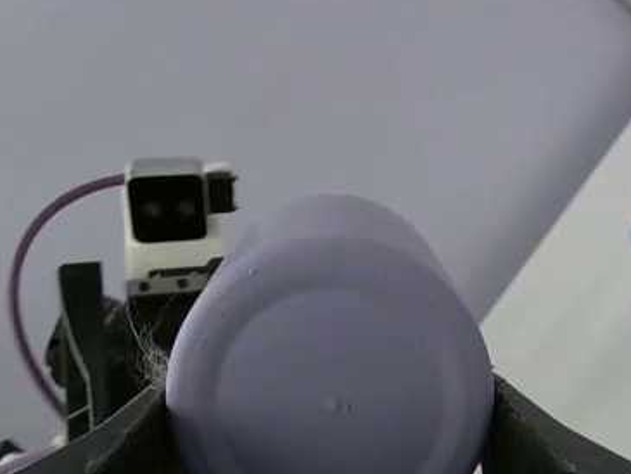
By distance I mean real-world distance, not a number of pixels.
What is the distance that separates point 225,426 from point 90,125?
0.745 metres

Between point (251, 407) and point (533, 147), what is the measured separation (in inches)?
33.51

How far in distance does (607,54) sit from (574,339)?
16.84 inches

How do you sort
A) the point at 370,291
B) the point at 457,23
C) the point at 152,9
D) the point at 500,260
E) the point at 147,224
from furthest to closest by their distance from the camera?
the point at 500,260
the point at 457,23
the point at 152,9
the point at 147,224
the point at 370,291

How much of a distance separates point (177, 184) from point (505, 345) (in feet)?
1.751

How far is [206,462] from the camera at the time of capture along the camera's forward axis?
4.83 inches

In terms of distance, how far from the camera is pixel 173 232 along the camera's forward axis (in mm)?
376

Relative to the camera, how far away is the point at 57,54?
791mm

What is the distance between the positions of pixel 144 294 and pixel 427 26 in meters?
0.615

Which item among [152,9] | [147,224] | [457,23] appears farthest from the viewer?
[457,23]

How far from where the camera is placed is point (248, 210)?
85.1 cm

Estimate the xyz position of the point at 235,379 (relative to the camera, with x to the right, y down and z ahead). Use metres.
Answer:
(-0.014, 0.026, 0.120)

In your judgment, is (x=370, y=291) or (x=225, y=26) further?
(x=225, y=26)

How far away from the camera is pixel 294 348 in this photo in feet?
0.389

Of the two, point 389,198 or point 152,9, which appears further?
point 389,198

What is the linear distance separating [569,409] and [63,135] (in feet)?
2.061

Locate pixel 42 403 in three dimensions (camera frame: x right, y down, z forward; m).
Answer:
(-0.342, 0.210, 0.843)

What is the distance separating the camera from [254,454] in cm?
12.2

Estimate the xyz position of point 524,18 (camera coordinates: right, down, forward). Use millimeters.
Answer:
(267, -277, 874)

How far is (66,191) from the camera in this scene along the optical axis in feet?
2.666

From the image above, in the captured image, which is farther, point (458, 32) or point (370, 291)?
point (458, 32)

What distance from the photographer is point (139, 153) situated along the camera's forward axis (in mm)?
821

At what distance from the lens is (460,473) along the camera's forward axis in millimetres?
121
